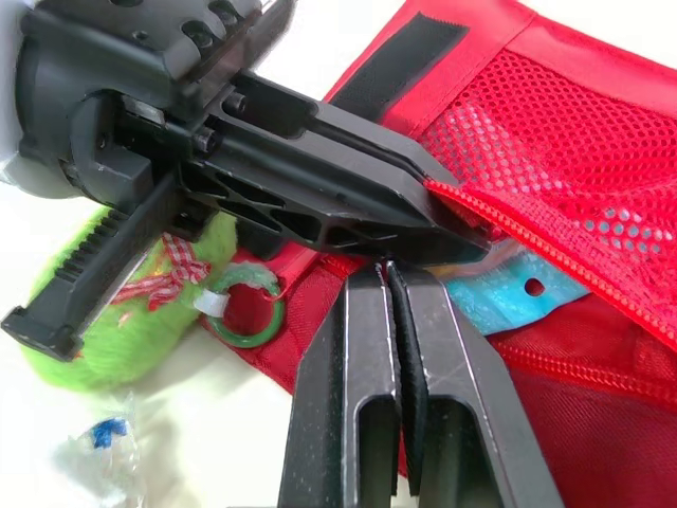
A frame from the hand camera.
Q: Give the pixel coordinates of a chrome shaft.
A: chrome shaft not found
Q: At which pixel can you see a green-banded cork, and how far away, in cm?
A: no green-banded cork visible
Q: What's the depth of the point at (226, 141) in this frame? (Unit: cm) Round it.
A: around 9cm
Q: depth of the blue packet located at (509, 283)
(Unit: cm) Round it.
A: around 11cm
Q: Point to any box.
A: not visible
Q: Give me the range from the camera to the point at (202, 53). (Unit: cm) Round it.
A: around 8cm
